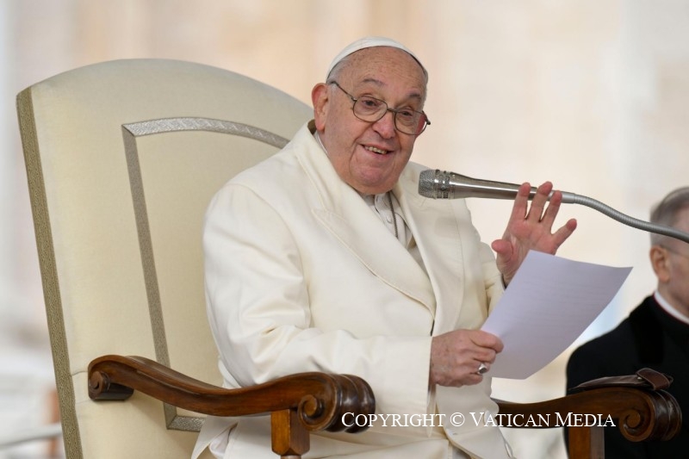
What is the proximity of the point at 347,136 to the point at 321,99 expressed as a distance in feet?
0.80

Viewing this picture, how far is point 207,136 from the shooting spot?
18.4 feet

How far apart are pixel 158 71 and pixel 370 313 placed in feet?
4.18

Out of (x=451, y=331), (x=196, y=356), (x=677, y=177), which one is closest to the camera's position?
(x=451, y=331)

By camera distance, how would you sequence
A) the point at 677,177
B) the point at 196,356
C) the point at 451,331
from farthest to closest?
the point at 677,177, the point at 196,356, the point at 451,331

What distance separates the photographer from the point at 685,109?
9.66 metres

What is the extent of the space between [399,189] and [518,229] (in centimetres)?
70

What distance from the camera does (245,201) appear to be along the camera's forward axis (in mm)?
4805

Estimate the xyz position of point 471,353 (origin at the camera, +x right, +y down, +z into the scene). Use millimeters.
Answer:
(256, 250, 3947)

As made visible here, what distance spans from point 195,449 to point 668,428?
1.11m

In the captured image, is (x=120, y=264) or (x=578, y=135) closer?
(x=120, y=264)

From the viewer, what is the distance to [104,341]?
4.84 meters

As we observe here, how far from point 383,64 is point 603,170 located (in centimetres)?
467

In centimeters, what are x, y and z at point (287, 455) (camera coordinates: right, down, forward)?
(-11, 44, 381)

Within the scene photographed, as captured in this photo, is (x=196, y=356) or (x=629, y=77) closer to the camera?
(x=196, y=356)

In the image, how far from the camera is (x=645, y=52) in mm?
9695

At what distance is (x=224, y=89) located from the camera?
5.82 meters

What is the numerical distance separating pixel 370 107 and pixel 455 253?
1.75 feet

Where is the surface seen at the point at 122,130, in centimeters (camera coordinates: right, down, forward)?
(-59, -27, 525)

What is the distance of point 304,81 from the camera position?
31.5 ft

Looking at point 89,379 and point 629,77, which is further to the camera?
point 629,77

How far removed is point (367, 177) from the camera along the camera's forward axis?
16.8 feet

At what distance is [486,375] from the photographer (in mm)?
4855
